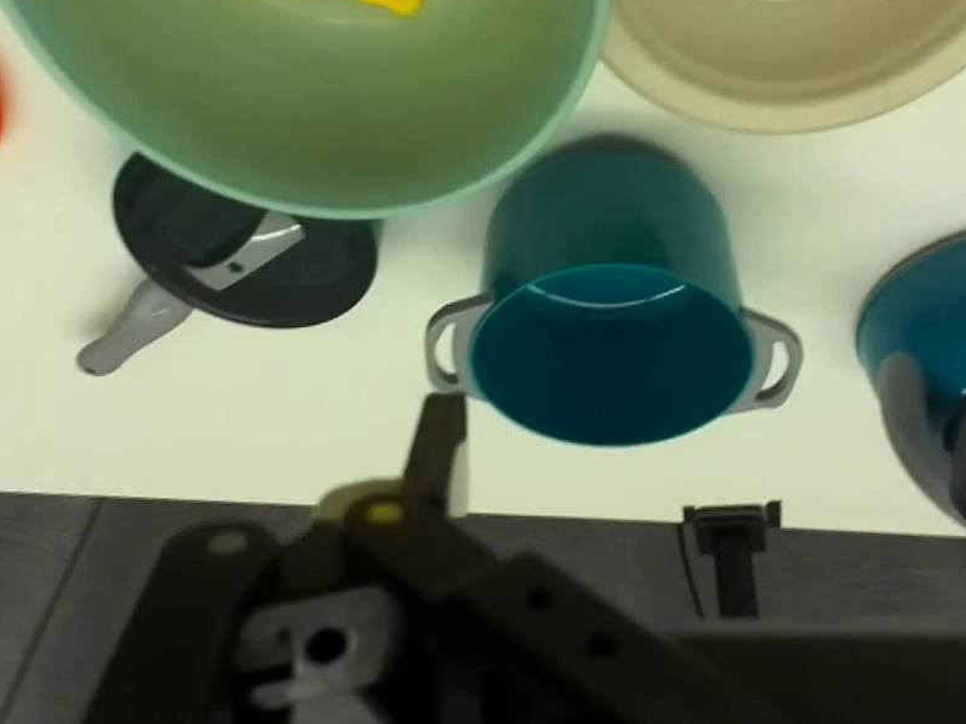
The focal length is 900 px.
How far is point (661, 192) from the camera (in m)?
0.362
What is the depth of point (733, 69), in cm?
32.5
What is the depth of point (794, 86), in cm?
32.3
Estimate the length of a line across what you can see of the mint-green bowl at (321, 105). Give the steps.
Actual size ≈ 15.7 cm
Edge pixels: (30, 43), (601, 43)
Size in pixels = 601 − 30 = 571 px
